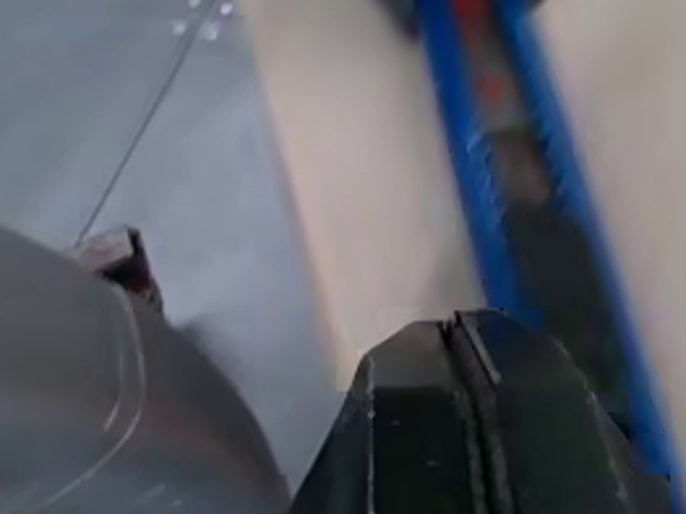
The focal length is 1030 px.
How far is it from the surface at [536, 257] over to the surface at [507, 90]?
A. 4.7 centimetres
B. 8.6 centimetres
C. 2.5 centimetres

C. 2.5 centimetres

Can you estimate how far the surface at [559, 144] is from the surface at [74, 369]?
A. 44.8 centimetres
B. 28.3 centimetres

B. 28.3 centimetres

Report the depth value at the surface at [35, 264].
A. 20.6 centimetres
B. 69.3 centimetres
C. 37.8 centimetres
D. 127.1 centimetres

C. 37.8 centimetres

Note to self: check how much farther the surface at [74, 369] is from the camera than the surface at [536, 257].
A. 13.1 centimetres
B. 26.0 centimetres

B. 26.0 centimetres

Give me the depth of the surface at [491, 277].
A. 24.1 centimetres
B. 11.5 centimetres
C. 5.5 centimetres

B. 11.5 centimetres

